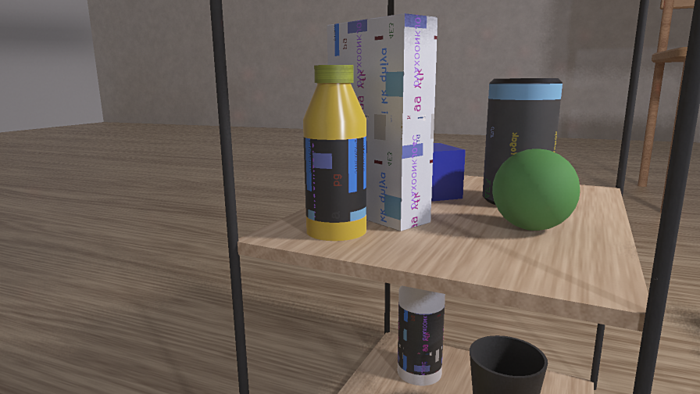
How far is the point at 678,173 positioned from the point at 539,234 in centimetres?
15.9

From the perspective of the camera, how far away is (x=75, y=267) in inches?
39.45

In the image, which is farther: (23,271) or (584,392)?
(23,271)

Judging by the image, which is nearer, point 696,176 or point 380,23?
point 380,23

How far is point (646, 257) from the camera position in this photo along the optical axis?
3.380 ft

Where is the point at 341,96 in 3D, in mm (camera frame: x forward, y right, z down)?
(350, -6, -75)

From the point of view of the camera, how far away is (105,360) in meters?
0.668

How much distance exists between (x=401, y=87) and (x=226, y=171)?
14.8 centimetres

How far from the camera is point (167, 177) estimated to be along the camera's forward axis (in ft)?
6.299

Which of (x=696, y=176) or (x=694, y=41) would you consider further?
(x=696, y=176)

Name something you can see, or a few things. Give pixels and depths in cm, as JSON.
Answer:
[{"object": "can", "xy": [519, 121], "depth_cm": 43.3}, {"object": "ball", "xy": [536, 189], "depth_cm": 35.5}, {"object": "bottle", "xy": [335, 157], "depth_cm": 35.2}]

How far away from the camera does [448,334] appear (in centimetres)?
72.9

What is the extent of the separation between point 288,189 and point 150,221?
0.513 meters

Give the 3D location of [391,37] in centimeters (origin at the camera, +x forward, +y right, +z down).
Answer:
(36.2, 3.2, -12.3)

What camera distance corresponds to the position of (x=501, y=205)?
0.379 meters

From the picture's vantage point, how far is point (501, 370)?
0.525 meters

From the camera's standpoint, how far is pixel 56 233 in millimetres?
1230

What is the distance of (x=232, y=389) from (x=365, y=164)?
15.46 inches
